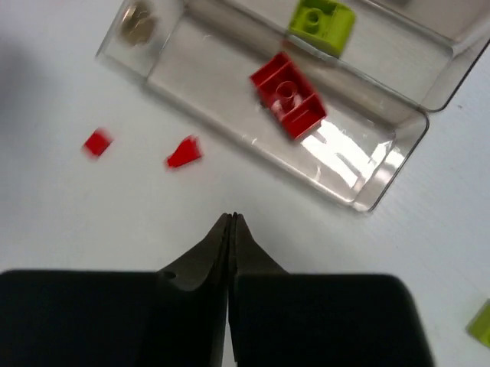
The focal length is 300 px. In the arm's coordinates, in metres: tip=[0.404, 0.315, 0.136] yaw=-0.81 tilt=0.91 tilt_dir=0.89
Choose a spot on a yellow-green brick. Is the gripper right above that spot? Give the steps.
Yellow-green brick: pixel (321, 18)
Where the gripper would land: (260, 207)
Error right in the image ≈ 0.051 m
Error up in the image ≈ 0.150 m
Image right, in the arm's axes = (cos(yaw), sin(yaw)) = (cos(-0.81), sin(-0.81)) = (0.689, -0.724)
Image up, in the arm's axes = (-sin(yaw), cos(yaw)) = (0.724, 0.689)
Move = error right * image right + error up * image up = 0.051 * (0.689, -0.724) + 0.150 * (0.724, 0.689) = (0.144, 0.066) m
Target = tip + move = (0.404, 0.315) + (0.144, 0.066) = (0.548, 0.381) m
Length of the move = sqrt(0.144^2 + 0.066^2) = 0.158 m
Lined up (within 0.02 m)? 0.158 >= 0.02, so no
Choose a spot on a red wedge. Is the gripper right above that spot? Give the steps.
Red wedge: pixel (184, 153)
Where the gripper would land: (260, 207)
Error right in the image ≈ -0.066 m
Error up in the image ≈ 0.048 m
Image right, in the arm's axes = (cos(yaw), sin(yaw)) = (cos(-0.81), sin(-0.81)) = (0.689, -0.724)
Image up, in the arm's axes = (-sin(yaw), cos(yaw)) = (0.724, 0.689)
Move = error right * image right + error up * image up = -0.066 * (0.689, -0.724) + 0.048 * (0.724, 0.689) = (-0.011, 0.081) m
Target = tip + move = (0.404, 0.315) + (-0.011, 0.081) = (0.393, 0.396) m
Length of the move = sqrt((-0.011)^2 + 0.081^2) = 0.082 m
Lined up (within 0.02 m)? 0.082 >= 0.02, so no
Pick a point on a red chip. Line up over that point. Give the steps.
Red chip: pixel (97, 142)
Where the gripper would land: (260, 207)
Error right in the image ≈ -0.159 m
Error up in the image ≈ 0.061 m
Image right, in the arm's axes = (cos(yaw), sin(yaw)) = (cos(-0.81), sin(-0.81)) = (0.689, -0.724)
Image up, in the arm's axes = (-sin(yaw), cos(yaw)) = (0.724, 0.689)
Move = error right * image right + error up * image up = -0.159 * (0.689, -0.724) + 0.061 * (0.724, 0.689) = (-0.065, 0.157) m
Target = tip + move = (0.404, 0.315) + (-0.065, 0.157) = (0.339, 0.472) m
Length of the move = sqrt((-0.065)^2 + 0.157^2) = 0.170 m
Lined up already (within 0.02 m)? 0.170 >= 0.02, so no
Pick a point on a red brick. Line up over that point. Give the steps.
Red brick: pixel (289, 95)
Where the gripper would land: (260, 207)
Error right in the image ≈ 0.027 m
Error up in the image ≈ 0.086 m
Image right, in the arm's axes = (cos(yaw), sin(yaw)) = (cos(-0.81), sin(-0.81)) = (0.689, -0.724)
Image up, in the arm's axes = (-sin(yaw), cos(yaw)) = (0.724, 0.689)
Move = error right * image right + error up * image up = 0.027 * (0.689, -0.724) + 0.086 * (0.724, 0.689) = (0.081, 0.040) m
Target = tip + move = (0.404, 0.315) + (0.081, 0.040) = (0.485, 0.355) m
Length of the move = sqrt(0.081^2 + 0.040^2) = 0.090 m
Lined up already (within 0.02 m)? 0.090 >= 0.02, so no
